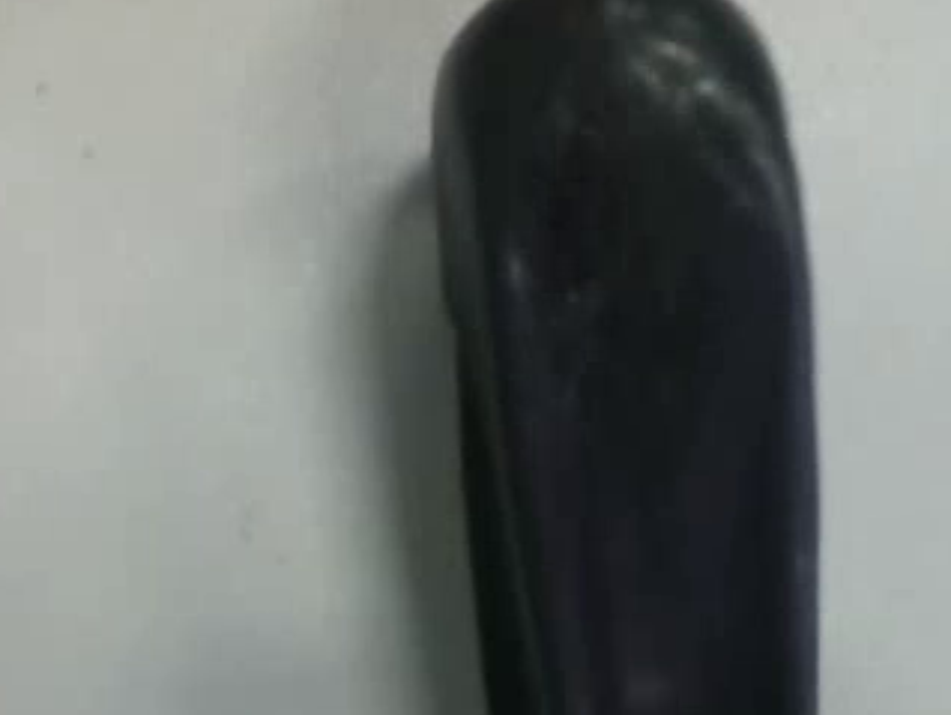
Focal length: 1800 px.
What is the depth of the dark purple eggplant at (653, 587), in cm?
21.4
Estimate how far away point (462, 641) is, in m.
0.234
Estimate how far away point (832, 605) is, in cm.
23.8
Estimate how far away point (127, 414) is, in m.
0.233
